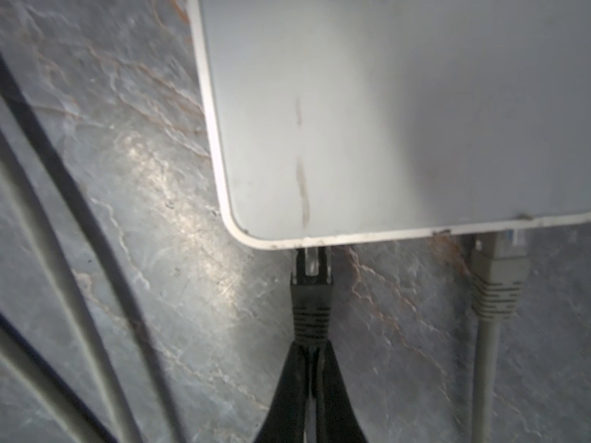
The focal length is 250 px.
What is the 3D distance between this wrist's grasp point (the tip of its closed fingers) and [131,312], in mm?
67

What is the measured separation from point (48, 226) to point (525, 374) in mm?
187

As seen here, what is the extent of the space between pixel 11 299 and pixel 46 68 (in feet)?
0.258

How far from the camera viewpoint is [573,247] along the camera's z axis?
8.5 centimetres

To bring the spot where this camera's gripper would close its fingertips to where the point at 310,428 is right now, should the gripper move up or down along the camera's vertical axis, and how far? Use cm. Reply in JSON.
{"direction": "down", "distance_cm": 2.4}

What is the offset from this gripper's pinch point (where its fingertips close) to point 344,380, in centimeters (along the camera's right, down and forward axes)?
(1.6, 1.3, 0.6)

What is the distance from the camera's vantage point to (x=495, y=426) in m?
0.105

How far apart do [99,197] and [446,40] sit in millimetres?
115

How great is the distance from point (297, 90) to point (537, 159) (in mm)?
70

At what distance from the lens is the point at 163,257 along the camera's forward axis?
0.092 meters

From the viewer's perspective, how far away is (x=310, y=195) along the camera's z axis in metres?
0.070

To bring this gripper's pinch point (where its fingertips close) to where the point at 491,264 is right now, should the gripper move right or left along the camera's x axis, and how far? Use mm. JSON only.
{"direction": "right", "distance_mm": 56}

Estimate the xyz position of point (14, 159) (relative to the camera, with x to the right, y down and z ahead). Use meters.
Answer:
(-0.091, -0.019, 0.085)

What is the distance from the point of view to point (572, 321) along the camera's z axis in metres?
0.092

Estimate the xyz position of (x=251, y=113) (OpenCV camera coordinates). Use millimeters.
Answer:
(-12, -28, 67)

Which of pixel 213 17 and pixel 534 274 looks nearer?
pixel 213 17

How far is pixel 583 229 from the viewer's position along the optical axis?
0.272ft

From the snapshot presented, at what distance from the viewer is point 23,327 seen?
10.1cm

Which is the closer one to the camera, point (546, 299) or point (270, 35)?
point (270, 35)

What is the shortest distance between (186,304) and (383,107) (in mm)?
92

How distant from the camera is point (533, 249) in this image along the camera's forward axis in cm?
8.5

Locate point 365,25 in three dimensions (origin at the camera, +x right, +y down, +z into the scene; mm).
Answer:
(18, -48, 62)

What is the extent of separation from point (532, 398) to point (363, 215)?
0.110 meters

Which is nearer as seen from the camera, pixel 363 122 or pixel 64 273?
pixel 363 122

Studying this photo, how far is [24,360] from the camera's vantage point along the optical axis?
10.4 cm
